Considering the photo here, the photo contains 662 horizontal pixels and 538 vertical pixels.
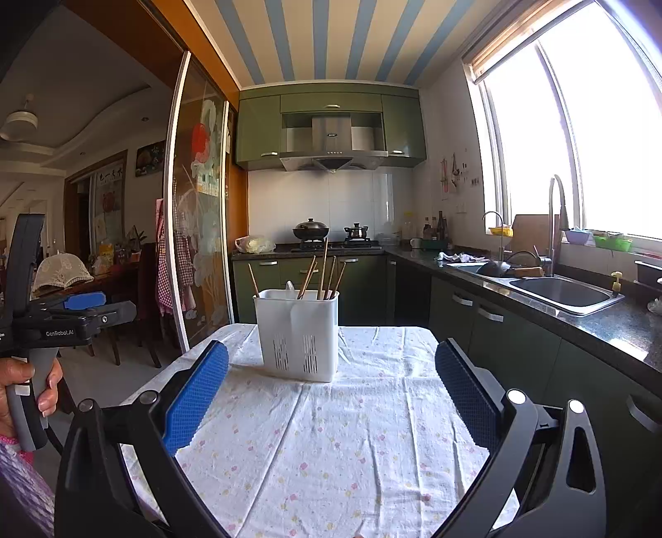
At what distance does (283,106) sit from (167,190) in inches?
59.11

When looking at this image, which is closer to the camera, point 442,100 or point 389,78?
point 442,100

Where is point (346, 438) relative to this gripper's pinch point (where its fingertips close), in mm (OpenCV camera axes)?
(23, 187, 164)

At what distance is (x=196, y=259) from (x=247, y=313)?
804 mm

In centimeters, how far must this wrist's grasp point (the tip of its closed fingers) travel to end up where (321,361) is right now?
31.9

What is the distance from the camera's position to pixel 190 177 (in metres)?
1.32

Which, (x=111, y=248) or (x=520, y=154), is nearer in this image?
(x=520, y=154)

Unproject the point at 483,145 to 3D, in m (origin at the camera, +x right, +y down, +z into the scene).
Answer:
(1.074, -0.884, 1.367)

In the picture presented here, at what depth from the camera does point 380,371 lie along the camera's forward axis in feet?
1.51

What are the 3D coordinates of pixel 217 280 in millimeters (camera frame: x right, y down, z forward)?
(-837, 53, 1797)

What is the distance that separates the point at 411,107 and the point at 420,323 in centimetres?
202.2

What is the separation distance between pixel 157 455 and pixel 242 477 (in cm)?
26.5

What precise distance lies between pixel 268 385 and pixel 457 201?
1949mm

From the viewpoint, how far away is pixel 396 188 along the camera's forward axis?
2551mm

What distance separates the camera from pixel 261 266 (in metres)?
2.05

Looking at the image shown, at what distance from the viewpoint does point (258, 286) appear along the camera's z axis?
208.1 cm

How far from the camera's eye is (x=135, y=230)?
2.25 m

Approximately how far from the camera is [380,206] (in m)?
2.57

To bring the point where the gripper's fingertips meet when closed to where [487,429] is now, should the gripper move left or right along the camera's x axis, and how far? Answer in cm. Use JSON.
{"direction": "right", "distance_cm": 5.3}

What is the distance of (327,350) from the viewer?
0.42 m

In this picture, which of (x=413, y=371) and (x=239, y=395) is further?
(x=413, y=371)

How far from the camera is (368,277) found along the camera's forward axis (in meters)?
2.10

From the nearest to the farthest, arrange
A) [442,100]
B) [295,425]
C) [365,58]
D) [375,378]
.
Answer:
[295,425] < [375,378] < [365,58] < [442,100]

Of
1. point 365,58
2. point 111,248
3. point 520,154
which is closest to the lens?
point 520,154

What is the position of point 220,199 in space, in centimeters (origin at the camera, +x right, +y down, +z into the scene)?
(-85.5, -58.5, 184.0)

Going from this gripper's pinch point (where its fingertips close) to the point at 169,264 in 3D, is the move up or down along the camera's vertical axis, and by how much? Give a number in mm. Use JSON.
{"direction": "up", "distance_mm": 81}

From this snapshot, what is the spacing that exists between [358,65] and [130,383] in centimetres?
312.7
